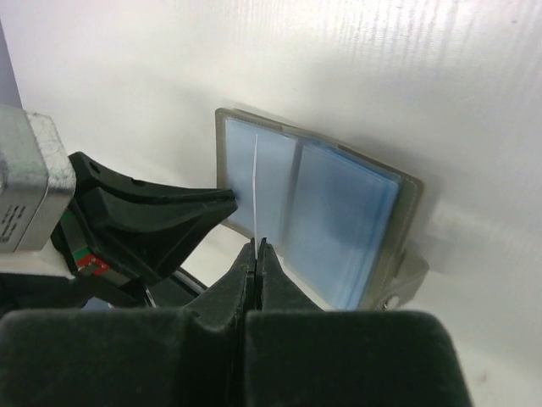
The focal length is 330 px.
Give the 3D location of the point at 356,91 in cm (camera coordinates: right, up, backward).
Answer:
(4.7, 6.4, -18.7)

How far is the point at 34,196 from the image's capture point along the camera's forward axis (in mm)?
108

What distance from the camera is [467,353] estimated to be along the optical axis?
19.5cm

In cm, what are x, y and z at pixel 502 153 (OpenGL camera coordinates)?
(10.7, 2.4, -15.3)

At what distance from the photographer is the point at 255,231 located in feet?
0.89

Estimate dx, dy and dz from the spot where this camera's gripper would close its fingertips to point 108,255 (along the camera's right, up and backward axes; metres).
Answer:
(-0.075, -0.005, -0.015)

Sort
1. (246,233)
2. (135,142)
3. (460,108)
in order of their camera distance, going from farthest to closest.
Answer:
1. (135,142)
2. (246,233)
3. (460,108)

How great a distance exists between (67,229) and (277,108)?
144 millimetres

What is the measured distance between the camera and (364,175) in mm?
181

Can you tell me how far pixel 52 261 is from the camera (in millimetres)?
148

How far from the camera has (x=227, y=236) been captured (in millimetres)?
306

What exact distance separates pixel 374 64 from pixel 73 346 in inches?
7.27

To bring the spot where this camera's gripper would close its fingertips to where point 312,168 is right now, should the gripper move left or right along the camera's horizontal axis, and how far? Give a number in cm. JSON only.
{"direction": "right", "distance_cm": 3.1}

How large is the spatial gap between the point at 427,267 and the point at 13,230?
0.20 meters

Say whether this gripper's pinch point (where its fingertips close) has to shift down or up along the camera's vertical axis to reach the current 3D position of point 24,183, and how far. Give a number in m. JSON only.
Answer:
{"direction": "up", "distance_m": 0.026}

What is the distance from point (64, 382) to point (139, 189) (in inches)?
7.39

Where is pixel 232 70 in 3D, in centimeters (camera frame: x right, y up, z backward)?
(-3.0, 9.7, -24.0)

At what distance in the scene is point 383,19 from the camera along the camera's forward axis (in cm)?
16.6

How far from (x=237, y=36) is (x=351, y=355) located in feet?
0.78

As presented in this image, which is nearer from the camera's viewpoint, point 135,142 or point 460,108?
point 460,108

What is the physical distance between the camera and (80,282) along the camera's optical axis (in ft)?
0.55

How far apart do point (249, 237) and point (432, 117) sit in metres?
0.17

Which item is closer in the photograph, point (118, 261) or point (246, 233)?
point (118, 261)

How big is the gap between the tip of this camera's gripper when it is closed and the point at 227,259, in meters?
0.18

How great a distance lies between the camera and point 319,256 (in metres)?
0.22

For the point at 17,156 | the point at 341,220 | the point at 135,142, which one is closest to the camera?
the point at 17,156
